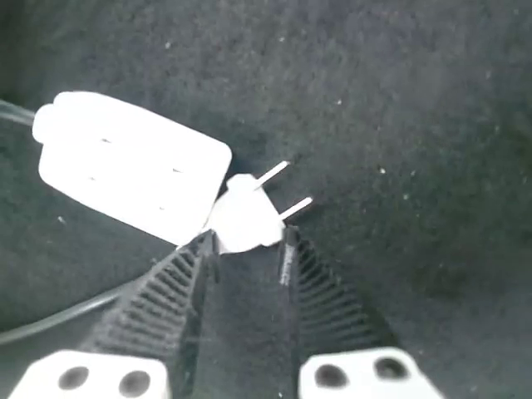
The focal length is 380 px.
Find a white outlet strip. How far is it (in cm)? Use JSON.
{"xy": [133, 170], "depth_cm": 11.0}
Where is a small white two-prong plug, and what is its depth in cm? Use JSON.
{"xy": [246, 217], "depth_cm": 11.7}
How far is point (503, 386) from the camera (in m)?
0.140
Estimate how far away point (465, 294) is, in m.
0.128
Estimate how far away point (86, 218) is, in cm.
13.0
